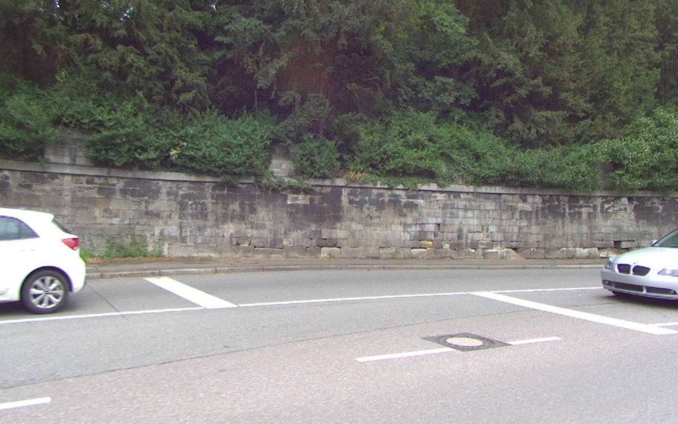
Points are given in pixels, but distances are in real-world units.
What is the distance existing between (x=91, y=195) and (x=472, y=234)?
11224mm

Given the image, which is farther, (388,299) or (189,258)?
(189,258)

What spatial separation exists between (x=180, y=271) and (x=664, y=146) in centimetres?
1652

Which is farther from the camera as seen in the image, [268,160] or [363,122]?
[363,122]

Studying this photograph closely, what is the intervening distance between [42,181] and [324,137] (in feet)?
24.8

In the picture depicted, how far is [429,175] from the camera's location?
56.1ft

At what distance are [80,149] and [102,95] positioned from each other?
4.82 feet

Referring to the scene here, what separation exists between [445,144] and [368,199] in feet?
9.81

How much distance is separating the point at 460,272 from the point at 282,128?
6008mm

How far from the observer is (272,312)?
26.7 ft

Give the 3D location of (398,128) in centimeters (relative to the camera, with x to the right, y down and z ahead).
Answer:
(182, -248, 1726)

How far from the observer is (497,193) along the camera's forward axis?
1791 centimetres

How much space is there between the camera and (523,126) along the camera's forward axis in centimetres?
1862

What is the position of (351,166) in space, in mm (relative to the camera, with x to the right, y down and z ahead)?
(337, -1283, 16322)

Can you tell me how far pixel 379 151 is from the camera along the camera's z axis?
16.4m

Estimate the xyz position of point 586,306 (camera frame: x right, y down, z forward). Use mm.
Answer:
(4115, 1516, 9565)

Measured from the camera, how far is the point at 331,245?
52.2ft

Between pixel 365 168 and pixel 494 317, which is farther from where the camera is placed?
pixel 365 168

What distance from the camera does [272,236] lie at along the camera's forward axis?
50.2 ft

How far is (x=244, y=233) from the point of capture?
49.5 feet

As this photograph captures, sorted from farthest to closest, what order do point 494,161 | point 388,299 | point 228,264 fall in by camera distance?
point 494,161 > point 228,264 > point 388,299

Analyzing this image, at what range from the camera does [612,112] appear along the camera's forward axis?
21.4 m

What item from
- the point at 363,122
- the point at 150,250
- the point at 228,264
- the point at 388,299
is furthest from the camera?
the point at 363,122
